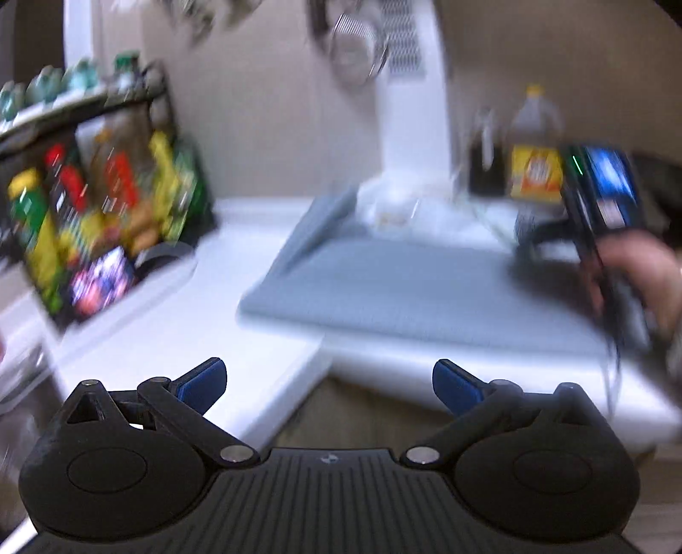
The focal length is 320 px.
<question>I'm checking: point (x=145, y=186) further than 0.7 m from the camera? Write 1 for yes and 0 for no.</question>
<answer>0</answer>
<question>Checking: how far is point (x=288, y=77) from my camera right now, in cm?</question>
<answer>43.3 cm</answer>
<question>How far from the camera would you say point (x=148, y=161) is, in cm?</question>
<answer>58.8 cm</answer>
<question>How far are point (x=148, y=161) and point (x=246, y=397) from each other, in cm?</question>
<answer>60.3 cm</answer>
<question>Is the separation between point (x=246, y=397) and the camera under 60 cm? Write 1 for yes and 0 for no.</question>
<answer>1</answer>
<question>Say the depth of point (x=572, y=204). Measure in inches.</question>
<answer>9.3 in</answer>
